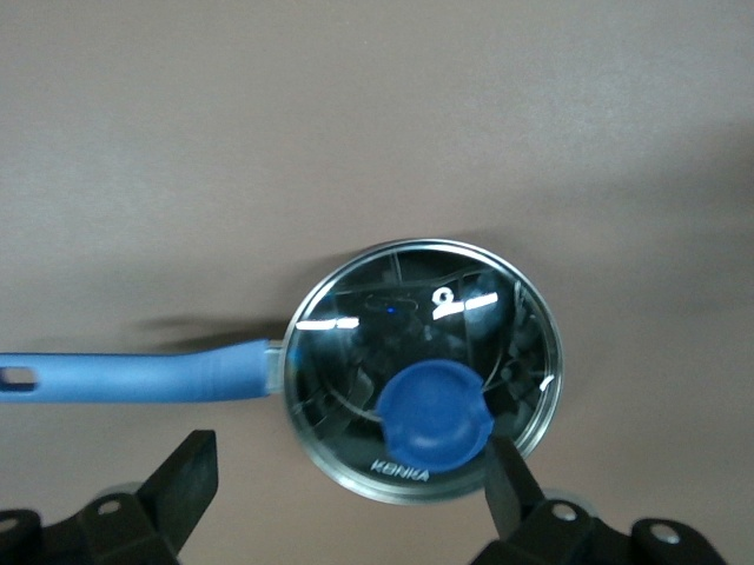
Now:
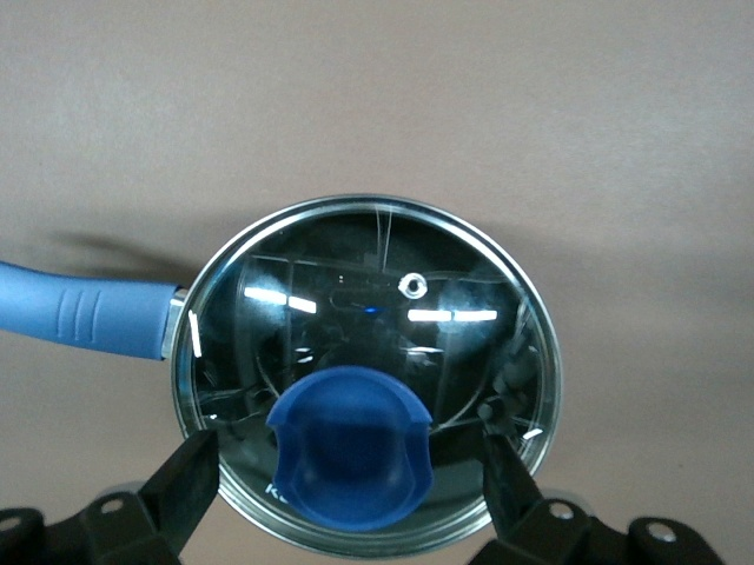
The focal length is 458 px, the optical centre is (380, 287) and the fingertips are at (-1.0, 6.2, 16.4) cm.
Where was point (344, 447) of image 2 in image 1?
[430, 417]
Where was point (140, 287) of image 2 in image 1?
[242, 347]
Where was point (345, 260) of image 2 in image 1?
[372, 283]
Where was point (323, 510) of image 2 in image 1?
[426, 460]
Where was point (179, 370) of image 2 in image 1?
[287, 398]
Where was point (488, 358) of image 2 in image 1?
[501, 333]
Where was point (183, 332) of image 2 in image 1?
[287, 370]
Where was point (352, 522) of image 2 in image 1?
[448, 463]
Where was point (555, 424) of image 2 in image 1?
[562, 368]
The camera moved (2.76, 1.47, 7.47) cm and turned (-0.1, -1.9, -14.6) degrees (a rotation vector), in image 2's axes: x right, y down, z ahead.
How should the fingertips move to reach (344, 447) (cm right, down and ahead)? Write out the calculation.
Same point in image 1: (430, 417)
Lens distortion: small
With the camera's turn undone = (430, 417) rotated by (0.1, 1.9, 14.6) degrees = (411, 427)
Parallax in x = 411 - 344 = 67 px
Pixels from centre = 411 - 380 = 31 px
Depth = (focal length * move right - pixels from centre * move ahead) / parallax = (458 * 2.76 - 31 * 7.47) / 67 = (1264.08 - 231.57) / 67 = 1032.51 / 67 = 15.4 cm
Right of the camera = (x - centre x) * depth / focal length = (344 - 380) * 15.4 / 458 = -1.2 cm
Down from the camera = (y - centre y) * depth / focal length = (447 - 287) * 15.4 / 458 = 5.4 cm
Offset = (right, down, depth) - fingertips = (-1.2, 5.4, 15.4) - (-1.0, 6.2, 16.4) = (-0.2, -0.8, -1.0) cm
Between the fingers? yes
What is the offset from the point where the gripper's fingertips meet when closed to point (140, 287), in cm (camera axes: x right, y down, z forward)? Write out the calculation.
Same point in image 1: (242, 347)
Lens distortion: small
With the camera's turn undone = (242, 347) rotated by (0.1, 1.9, 14.6) degrees = (248, 311)
Parallax in x = 248 - 140 = 108 px
Pixels from centre = 248 - 380 = -132 px
Depth = (focal length * move right - pixels from centre * move ahead) / parallax = (458 * 2.76 - (-132) * 7.47) / 108 = (1264.08 - (-986.04)) / 108 = 2250.12 / 108 = 20.8 cm
Right of the camera = (x - centre x) * depth / focal length = (140 - 380) * 20.8 / 458 = -10.9 cm
Down from the camera = (y - centre y) * depth / focal length = (287 - 287) * 20.8 / 458 = 0.0 cm
Offset = (right, down, depth) - fingertips = (-10.9, 0.0, 20.8) - (-1.0, 6.2, 16.4) = (-9.9, -6.2, 4.4) cm
Between the fingers? no
